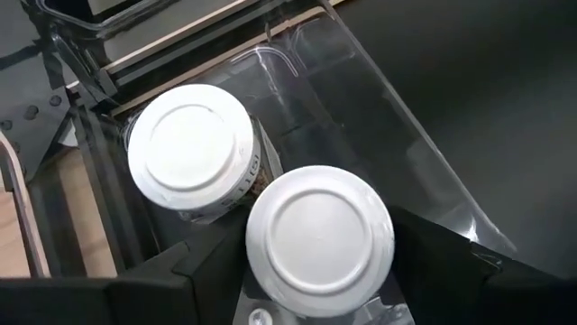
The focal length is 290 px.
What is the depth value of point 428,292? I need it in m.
I'd estimate 0.076 m.

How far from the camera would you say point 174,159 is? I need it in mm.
Maybe 98 mm.

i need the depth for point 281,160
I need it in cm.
It's 20.7 cm away.

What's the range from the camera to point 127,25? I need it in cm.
The depth is 22.0 cm.

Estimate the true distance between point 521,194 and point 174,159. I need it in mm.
Roughly 208 mm in a straight line.

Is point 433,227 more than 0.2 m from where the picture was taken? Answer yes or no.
No

